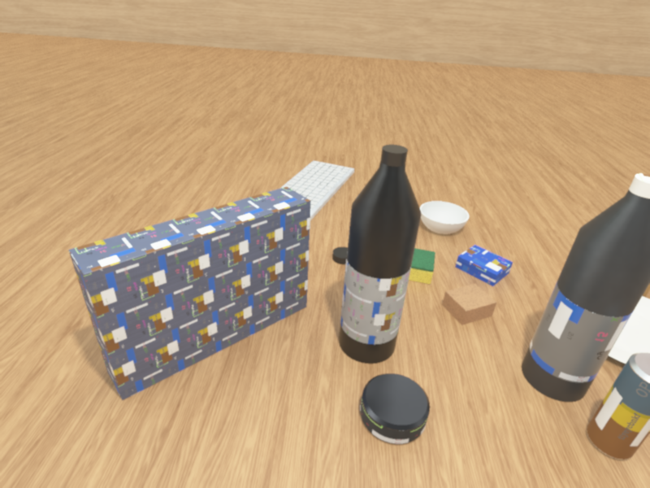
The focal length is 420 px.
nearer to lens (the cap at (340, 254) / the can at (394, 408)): the can
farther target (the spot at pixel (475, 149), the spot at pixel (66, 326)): the spot at pixel (475, 149)
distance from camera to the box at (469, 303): 0.701 meters
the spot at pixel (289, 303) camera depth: 0.685 meters
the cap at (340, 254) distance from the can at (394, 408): 0.369 meters
